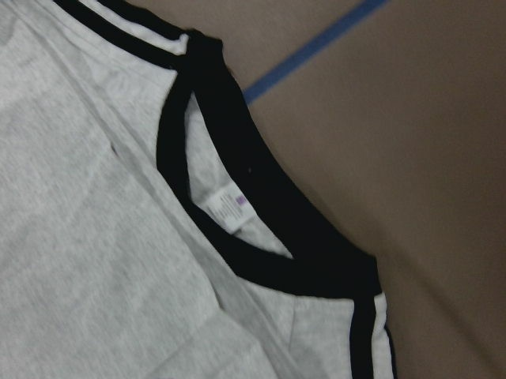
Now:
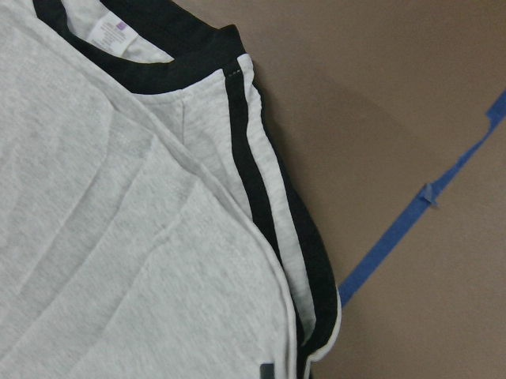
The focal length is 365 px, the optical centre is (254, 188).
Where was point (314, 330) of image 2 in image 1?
out of view
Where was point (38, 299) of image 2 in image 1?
out of view
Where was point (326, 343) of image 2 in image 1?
out of view
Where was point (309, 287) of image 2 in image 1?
out of view
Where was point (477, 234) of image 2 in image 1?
out of view
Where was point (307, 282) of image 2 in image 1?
out of view
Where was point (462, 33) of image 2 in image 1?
out of view
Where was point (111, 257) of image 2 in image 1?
out of view
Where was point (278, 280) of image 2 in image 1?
out of view
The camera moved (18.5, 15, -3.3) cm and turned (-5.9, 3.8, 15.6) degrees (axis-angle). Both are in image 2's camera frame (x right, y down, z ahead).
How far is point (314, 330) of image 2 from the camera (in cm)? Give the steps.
Match in image 1: out of view, so can't triangulate
Depth by eye ≈ 20.4 cm
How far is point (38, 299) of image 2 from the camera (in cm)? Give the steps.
Match in image 1: out of view, so can't triangulate
Depth by eye ≈ 23.9 cm
